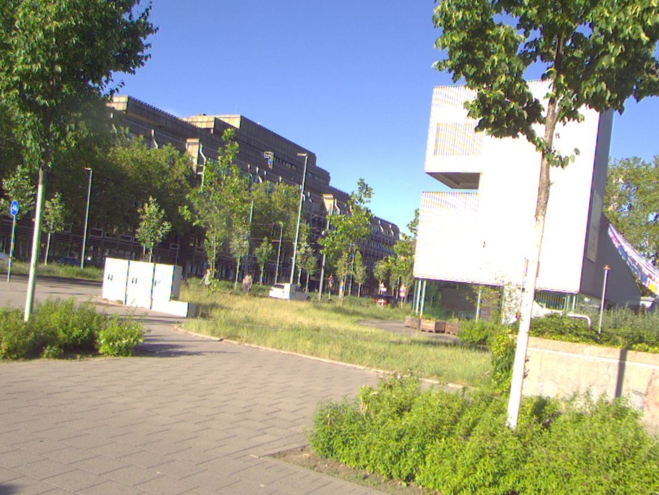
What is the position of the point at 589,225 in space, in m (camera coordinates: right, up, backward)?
(13.68, 1.09, -31.47)

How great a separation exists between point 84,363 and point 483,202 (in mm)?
28960

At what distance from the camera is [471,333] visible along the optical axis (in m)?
23.6

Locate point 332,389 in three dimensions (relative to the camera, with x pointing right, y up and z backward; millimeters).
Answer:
(40, -1808, -7892)

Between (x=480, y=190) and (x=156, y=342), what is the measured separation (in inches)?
1050

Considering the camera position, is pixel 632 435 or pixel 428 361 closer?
pixel 632 435

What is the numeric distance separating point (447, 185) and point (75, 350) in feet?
107

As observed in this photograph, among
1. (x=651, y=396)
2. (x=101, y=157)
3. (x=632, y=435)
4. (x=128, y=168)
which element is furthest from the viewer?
(x=128, y=168)

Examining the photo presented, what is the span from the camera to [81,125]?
366 inches

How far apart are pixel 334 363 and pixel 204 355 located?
2271 mm

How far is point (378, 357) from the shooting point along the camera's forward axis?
37.1 feet

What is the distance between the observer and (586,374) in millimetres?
8261

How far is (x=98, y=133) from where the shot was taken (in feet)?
30.7

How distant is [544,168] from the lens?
17.4 ft

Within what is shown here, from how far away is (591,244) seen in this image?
105ft

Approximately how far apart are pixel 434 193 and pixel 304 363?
88.1 ft

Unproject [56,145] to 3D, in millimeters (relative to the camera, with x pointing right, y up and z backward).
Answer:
(-4006, 1415, -9284)

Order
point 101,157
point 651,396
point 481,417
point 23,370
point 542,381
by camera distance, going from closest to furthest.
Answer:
point 481,417 < point 23,370 < point 651,396 < point 542,381 < point 101,157

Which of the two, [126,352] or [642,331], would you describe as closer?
[126,352]

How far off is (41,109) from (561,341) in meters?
8.16

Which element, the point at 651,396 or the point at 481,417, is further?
the point at 651,396

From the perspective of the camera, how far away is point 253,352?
35.7ft

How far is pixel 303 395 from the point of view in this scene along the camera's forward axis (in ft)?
24.0
